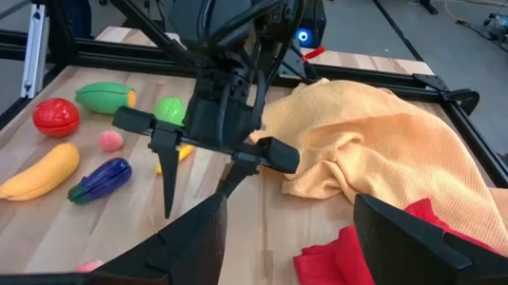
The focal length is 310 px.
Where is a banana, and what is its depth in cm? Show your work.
Pixel: (39, 179)
Edges: (31, 166), (48, 190)
Size in pixels = √((48 − 31)² + (190 − 166)²) = 29 px
Real size ≈ 3.3 cm
Distance = focal length × real size / size in pixels = 310 × 3.3 / 29 = 35.3 cm
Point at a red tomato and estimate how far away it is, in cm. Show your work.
Pixel: (56, 112)
Edges: (55, 98), (55, 136)
Size in pixels = 136 − 98 = 38 px
Real size ≈ 5.2 cm
Distance = focal length × real size / size in pixels = 310 × 5.2 / 38 = 42.4 cm
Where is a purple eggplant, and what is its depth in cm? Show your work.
Pixel: (111, 175)
Edges: (92, 172), (107, 194)
Size in pixels = √((107 − 92)² + (194 − 172)²) = 27 px
Real size ≈ 3.0 cm
Distance = focal length × real size / size in pixels = 310 × 3.0 / 27 = 34.4 cm
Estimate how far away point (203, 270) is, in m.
0.077
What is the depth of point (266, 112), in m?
0.467
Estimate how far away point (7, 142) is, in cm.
40.5
